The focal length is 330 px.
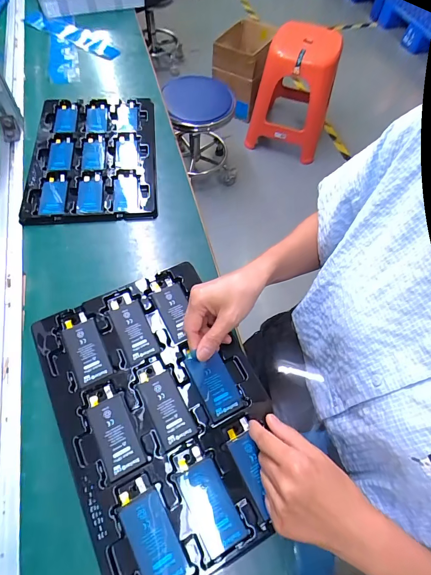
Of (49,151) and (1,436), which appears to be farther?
(49,151)

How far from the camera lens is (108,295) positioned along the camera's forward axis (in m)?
0.453

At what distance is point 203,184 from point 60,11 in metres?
0.794

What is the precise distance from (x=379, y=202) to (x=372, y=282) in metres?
0.075

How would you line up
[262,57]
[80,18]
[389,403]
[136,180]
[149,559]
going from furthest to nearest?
[262,57] > [80,18] > [136,180] > [149,559] > [389,403]

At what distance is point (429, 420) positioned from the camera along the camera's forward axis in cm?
25.6

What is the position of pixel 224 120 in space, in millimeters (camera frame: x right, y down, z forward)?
(35, -656, 1300)

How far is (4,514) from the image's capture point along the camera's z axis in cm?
37.2

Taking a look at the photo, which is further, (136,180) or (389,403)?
(136,180)

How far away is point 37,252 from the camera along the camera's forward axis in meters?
0.533

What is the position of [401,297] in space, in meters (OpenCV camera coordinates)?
(0.158, 0.009, 0.280)

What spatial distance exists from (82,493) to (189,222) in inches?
16.58

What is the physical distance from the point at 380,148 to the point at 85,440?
0.436m

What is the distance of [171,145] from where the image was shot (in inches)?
26.24

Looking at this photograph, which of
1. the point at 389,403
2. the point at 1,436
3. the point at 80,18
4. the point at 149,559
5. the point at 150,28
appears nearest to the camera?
the point at 389,403

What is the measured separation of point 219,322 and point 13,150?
1.833ft

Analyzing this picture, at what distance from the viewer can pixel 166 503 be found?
1.130 ft

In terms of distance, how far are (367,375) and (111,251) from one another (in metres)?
0.419

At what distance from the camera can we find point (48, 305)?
494 mm

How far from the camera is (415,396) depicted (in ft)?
0.888

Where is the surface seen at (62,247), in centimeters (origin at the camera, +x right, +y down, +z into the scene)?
(-25.0, -6.5, 54.1)

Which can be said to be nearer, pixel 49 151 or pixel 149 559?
pixel 149 559

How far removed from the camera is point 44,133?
643 millimetres
